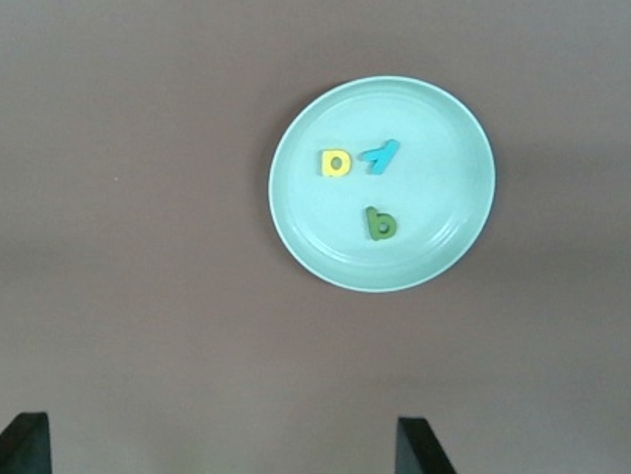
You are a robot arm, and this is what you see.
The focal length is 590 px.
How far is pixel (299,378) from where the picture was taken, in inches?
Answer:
24.2
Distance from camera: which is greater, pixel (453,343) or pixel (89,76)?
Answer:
pixel (453,343)
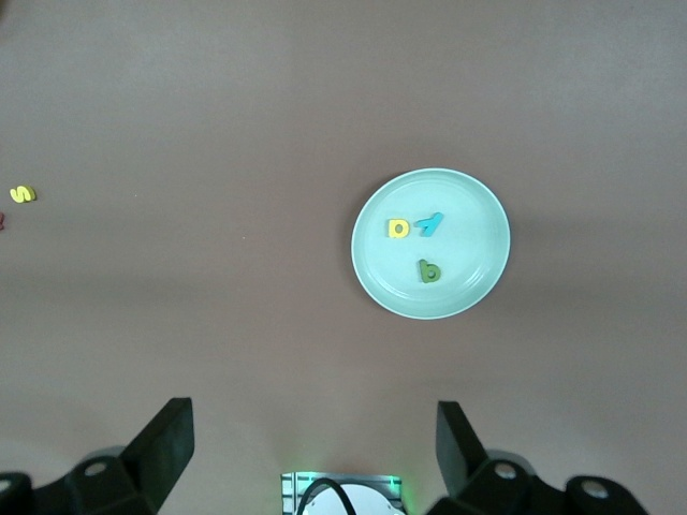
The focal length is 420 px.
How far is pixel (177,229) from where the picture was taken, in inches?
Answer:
21.4
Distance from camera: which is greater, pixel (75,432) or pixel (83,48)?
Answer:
pixel (75,432)
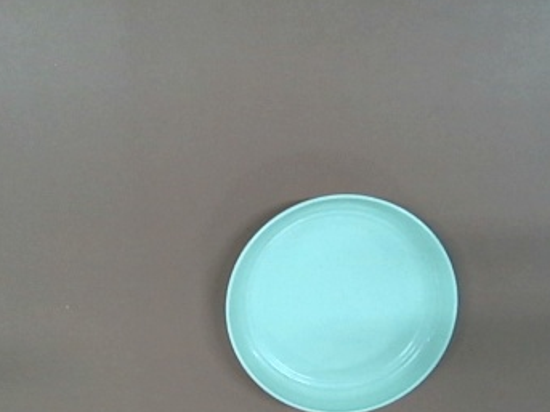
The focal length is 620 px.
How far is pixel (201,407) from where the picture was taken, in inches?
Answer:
21.9
